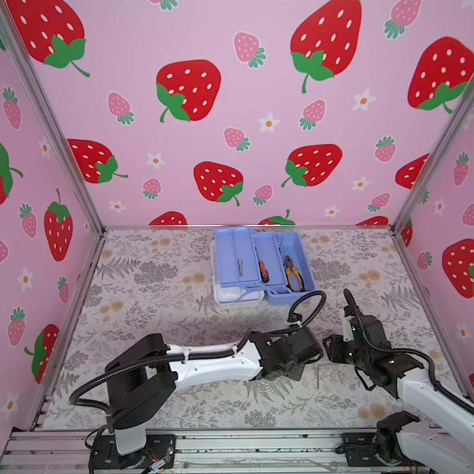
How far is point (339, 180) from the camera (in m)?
1.111
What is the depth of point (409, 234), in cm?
121.4
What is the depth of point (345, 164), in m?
1.069
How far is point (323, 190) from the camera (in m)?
1.149
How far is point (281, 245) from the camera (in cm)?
117.0
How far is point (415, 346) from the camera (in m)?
0.933
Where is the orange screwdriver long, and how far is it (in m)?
(263, 269), 1.002 m
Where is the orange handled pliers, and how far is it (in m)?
(291, 269), 1.091 m
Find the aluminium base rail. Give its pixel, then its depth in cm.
(48, 463), 74.3 cm
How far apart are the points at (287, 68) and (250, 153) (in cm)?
26.8
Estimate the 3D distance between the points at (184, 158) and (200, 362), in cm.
75.6
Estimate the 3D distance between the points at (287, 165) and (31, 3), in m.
0.787
